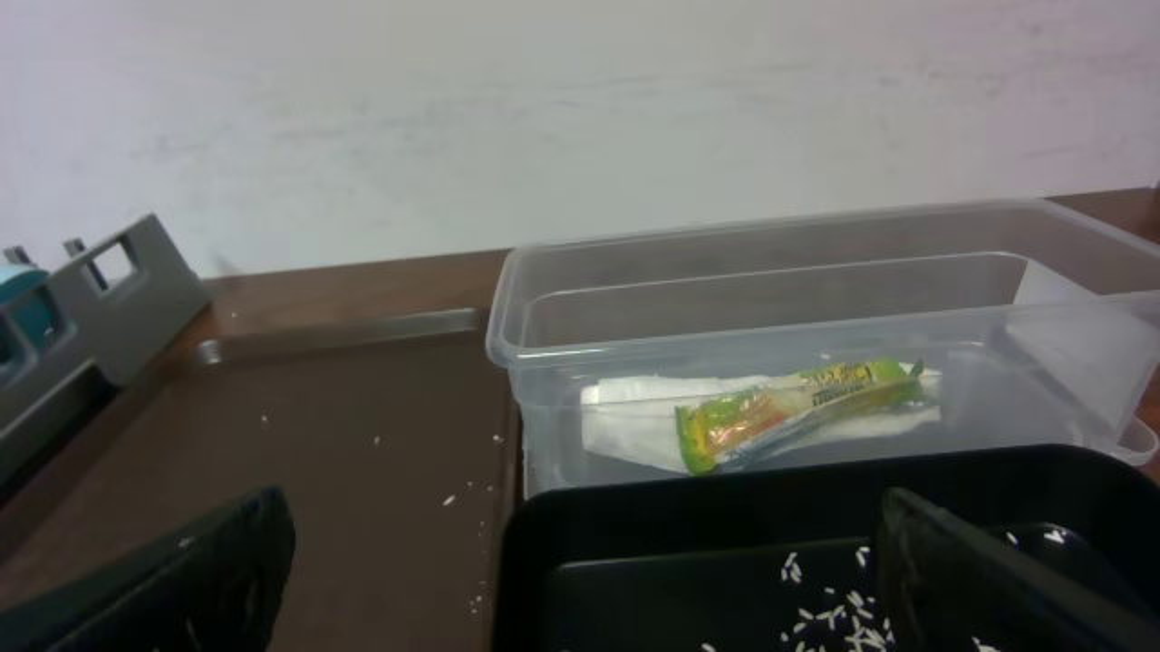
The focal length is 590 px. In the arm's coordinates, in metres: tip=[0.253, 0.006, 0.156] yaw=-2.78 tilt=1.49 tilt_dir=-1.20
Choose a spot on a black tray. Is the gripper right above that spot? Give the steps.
Black tray: pixel (642, 564)
Going straight down, the gripper lands: below the image
Error right in the image ~ 0.007 m
Error up in the image ~ 0.123 m
Image right, in the arm's axes = (cos(yaw), sin(yaw)) = (cos(-2.78), sin(-2.78)) = (-0.935, -0.354)
Image up, in the arm's axes = (-sin(yaw), cos(yaw)) = (0.354, -0.935)
Move = error right * image right + error up * image up = 0.007 * (-0.935, -0.354) + 0.123 * (0.354, -0.935) = (0.037, -0.117) m
Goal = tip + move = (0.253, 0.006) + (0.037, -0.117) = (0.290, -0.111) m
Length of the move = sqrt(0.037**2 + (-0.117)**2) = 0.123 m
Lined up (within 0.02 m)? 0.123 >= 0.02, so no
